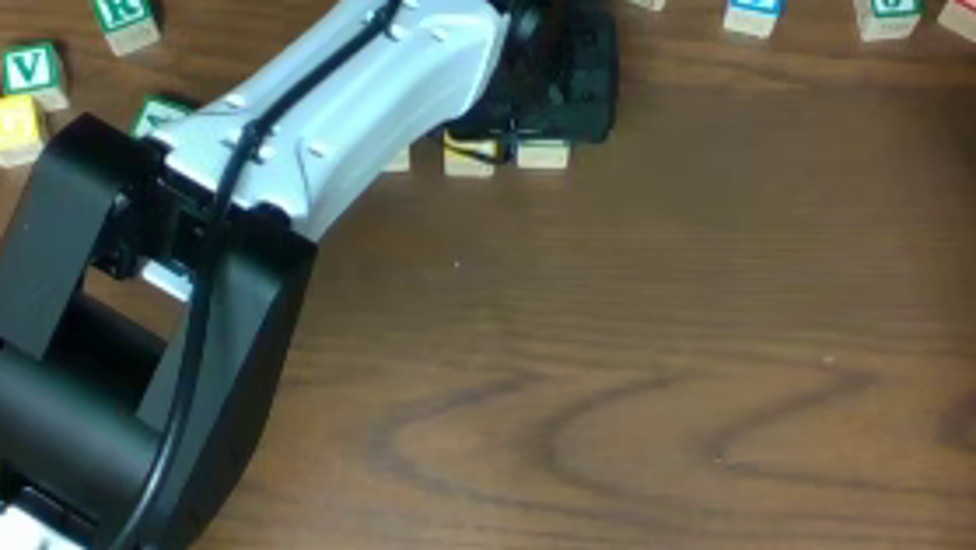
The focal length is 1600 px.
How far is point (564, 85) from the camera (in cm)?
81.9
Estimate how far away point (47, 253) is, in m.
0.503
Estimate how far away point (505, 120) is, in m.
0.829
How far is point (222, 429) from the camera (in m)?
0.500
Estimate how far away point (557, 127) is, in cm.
82.7
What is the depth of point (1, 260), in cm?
50.7
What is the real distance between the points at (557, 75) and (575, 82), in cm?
3.1
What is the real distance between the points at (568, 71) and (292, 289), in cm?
35.2
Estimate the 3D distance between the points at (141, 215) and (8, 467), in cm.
9.4
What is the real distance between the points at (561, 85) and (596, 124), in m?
0.028
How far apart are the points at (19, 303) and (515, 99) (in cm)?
33.2
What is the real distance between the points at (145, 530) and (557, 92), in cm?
37.4
